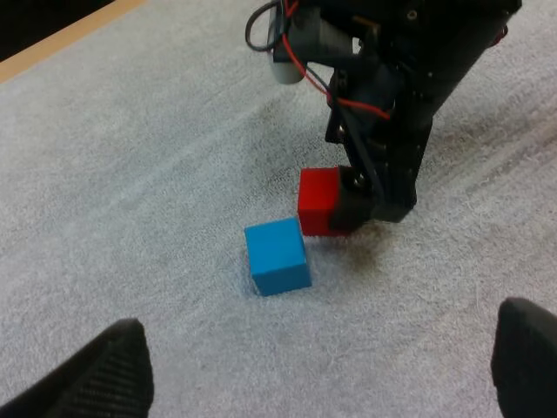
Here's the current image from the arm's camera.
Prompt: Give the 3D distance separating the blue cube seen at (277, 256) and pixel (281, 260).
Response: Approx. 0.5 cm

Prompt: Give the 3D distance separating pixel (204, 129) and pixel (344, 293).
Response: Approx. 21.2 cm

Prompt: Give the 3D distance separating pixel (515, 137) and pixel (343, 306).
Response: Approx. 20.4 cm

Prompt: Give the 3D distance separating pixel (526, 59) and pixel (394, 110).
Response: Approx. 24.4 cm

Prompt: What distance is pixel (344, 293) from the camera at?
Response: Approx. 38.1 cm

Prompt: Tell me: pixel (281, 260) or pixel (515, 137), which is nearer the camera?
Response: Pixel (281, 260)

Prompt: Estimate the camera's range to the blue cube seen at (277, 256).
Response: Approx. 36.0 cm

